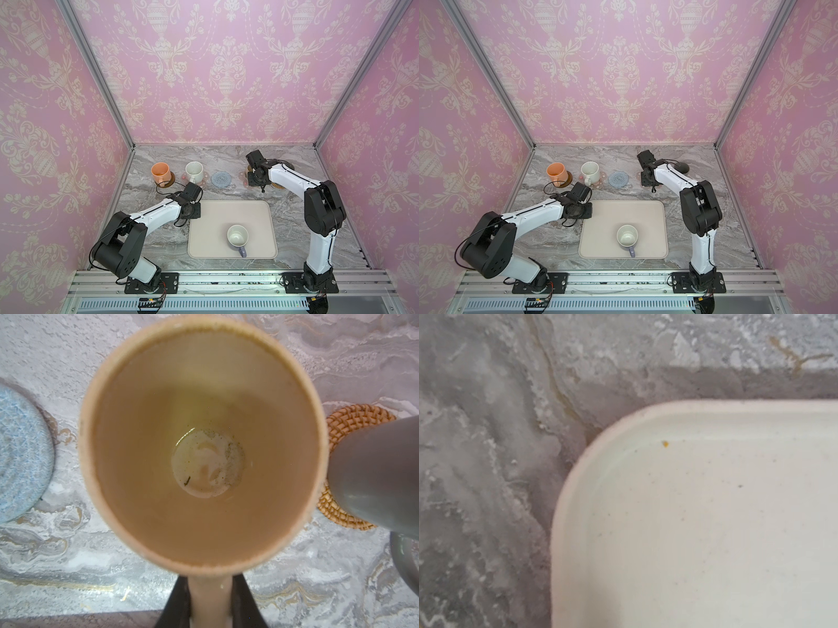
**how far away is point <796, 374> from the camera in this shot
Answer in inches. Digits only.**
4.6

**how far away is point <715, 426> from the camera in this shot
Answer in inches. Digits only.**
4.2

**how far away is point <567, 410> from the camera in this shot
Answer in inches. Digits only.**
4.2

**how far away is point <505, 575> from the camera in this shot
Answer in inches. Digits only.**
4.2

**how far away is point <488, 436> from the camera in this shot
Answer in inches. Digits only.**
4.0

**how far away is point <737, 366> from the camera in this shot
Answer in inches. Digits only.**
4.5

